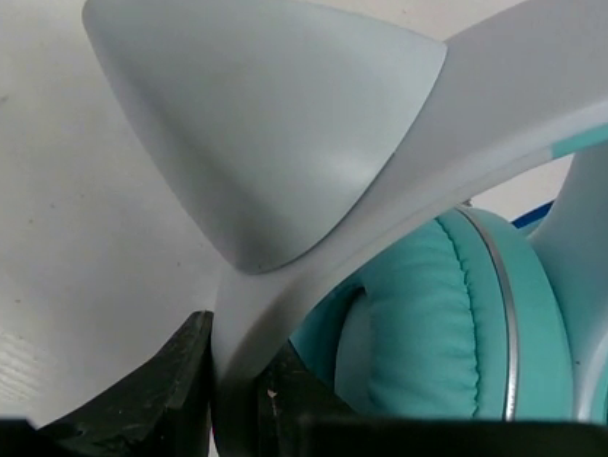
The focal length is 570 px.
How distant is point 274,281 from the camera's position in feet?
0.298

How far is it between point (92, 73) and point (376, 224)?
0.193 m

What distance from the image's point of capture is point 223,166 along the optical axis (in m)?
0.084

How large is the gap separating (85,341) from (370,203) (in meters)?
0.225

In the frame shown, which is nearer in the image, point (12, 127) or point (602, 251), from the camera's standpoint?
point (602, 251)

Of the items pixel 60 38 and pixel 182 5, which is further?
pixel 60 38

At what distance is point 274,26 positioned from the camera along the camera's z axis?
82mm

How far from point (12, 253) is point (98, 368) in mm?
73

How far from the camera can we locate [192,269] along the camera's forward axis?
0.285 m

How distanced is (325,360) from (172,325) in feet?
0.585

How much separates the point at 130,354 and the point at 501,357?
0.739ft

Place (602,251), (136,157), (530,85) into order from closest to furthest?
(530,85) < (602,251) < (136,157)

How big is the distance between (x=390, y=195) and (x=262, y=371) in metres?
0.044

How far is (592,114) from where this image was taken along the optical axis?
7.1cm

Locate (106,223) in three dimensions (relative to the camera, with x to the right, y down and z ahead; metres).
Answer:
(-0.090, -0.002, 0.255)

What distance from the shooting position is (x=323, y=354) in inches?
4.99

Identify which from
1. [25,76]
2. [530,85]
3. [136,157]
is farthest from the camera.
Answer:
[136,157]

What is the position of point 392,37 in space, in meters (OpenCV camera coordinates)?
(0.012, -0.027, 0.085)

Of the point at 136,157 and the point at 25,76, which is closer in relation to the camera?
the point at 25,76

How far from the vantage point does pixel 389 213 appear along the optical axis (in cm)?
7.9

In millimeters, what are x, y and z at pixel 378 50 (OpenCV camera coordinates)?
(10, -25, 84)

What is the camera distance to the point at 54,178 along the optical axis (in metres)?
0.237

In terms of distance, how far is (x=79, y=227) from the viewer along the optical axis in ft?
0.815
